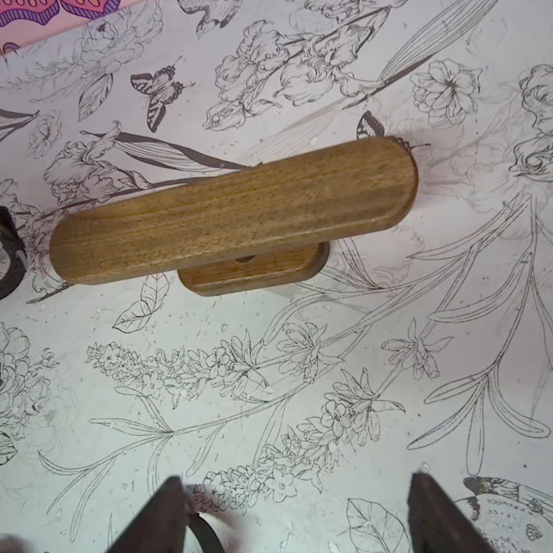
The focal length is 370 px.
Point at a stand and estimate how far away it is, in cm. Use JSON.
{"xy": [236, 212], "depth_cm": 22.8}
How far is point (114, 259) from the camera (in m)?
0.25
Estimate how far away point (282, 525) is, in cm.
24.5
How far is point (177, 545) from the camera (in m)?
0.09
